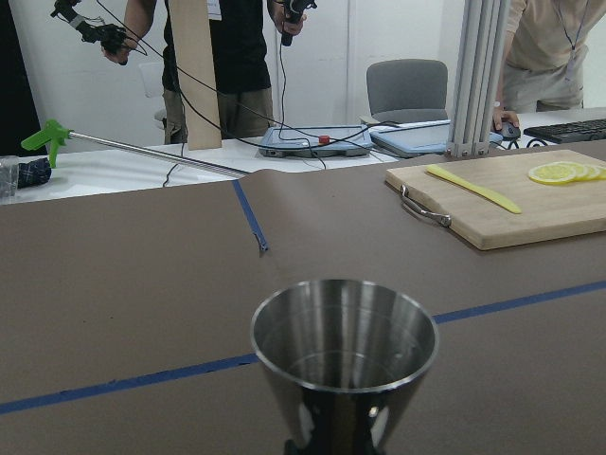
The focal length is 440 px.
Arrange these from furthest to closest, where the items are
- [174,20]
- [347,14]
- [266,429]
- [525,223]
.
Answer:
[347,14] > [174,20] > [525,223] > [266,429]

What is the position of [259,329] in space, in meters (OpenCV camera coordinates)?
(-0.020, 0.045, 0.199)

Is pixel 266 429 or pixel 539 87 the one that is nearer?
pixel 266 429

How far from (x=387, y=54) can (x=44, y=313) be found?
2629 millimetres

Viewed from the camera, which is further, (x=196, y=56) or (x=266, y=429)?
(x=196, y=56)

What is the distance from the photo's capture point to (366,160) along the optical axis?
1103 mm

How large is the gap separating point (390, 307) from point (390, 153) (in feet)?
3.25

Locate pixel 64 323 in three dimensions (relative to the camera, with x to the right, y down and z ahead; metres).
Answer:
(-0.196, 0.077, 0.361)

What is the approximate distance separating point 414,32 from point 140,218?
253.8cm

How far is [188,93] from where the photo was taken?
117.2 centimetres

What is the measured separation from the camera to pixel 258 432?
0.26 metres

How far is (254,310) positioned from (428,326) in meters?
0.20

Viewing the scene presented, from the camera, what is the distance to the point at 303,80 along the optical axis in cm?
256.4

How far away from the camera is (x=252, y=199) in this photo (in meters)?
0.60

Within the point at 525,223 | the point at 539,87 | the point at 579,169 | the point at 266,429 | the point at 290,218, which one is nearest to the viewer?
the point at 266,429

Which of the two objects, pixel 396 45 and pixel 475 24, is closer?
pixel 475 24

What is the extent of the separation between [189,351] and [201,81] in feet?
3.24

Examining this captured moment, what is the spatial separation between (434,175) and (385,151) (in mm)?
583

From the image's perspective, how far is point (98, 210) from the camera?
0.58 m

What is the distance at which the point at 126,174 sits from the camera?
1040 millimetres

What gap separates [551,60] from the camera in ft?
5.44

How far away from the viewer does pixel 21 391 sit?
0.29 meters

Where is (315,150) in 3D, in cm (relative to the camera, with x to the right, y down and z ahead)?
(3.1, -20.3, 112.0)
